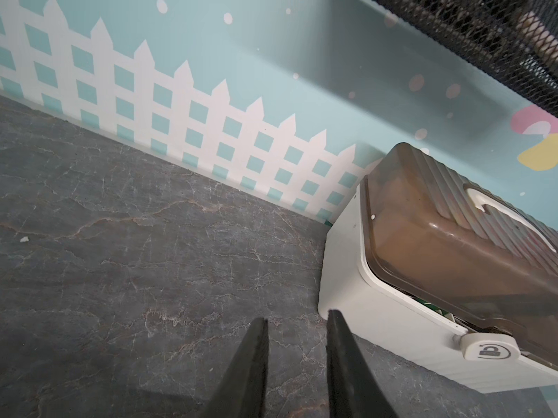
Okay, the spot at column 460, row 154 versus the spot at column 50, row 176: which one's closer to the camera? the spot at column 50, row 176
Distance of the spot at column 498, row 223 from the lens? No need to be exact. approximately 25 cm
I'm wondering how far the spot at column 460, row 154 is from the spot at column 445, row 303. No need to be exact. approximately 28 cm
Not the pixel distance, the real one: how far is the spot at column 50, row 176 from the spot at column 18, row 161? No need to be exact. approximately 4 cm
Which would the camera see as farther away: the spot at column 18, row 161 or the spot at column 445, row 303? the spot at column 18, row 161
